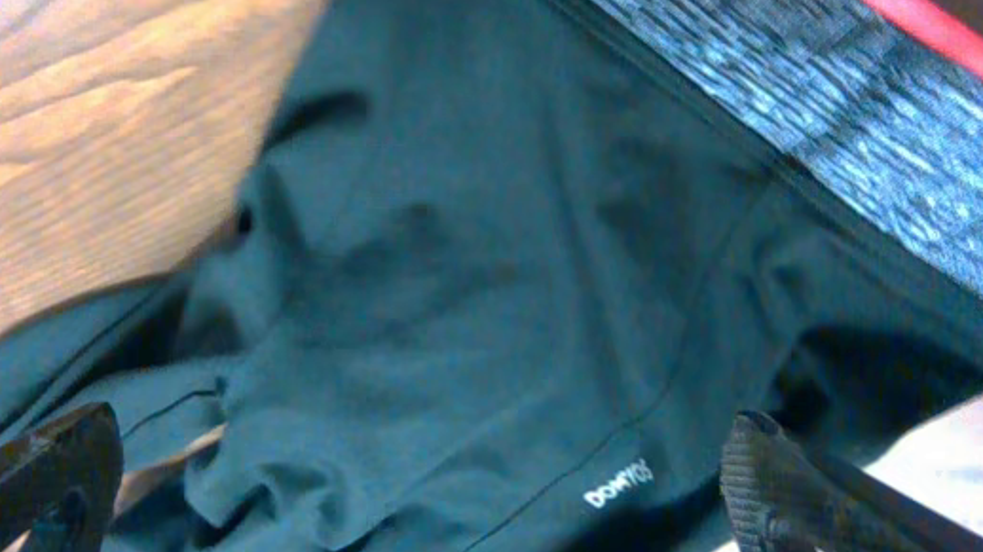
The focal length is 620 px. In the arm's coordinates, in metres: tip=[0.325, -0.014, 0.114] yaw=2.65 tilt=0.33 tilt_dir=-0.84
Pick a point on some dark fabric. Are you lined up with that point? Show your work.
Dark fabric: pixel (543, 274)
Going straight down, the gripper lands at: (535, 226)
Gap right in the picture ≈ 0.004 m
Gap up in the picture ≈ -0.016 m
Picture right, in the arm's axes = (cos(yaw), sin(yaw)) = (cos(2.65), sin(2.65)) = (-0.882, 0.472)
Picture up, in the arm's axes = (-sin(yaw), cos(yaw)) = (-0.472, -0.882)
Move = gap right × picture right + gap up × picture up = 0.004 × (-0.882, 0.472) + (-0.016) × (-0.472, -0.882) = (0.004, 0.016) m
Target = tip + move = (0.325, -0.014) + (0.004, 0.016) = (0.329, 0.002) m
Length of the move = √(0.004² + 0.016²) = 0.016 m
Lined up (within 0.02 m)? 0.016 < 0.02, so yes
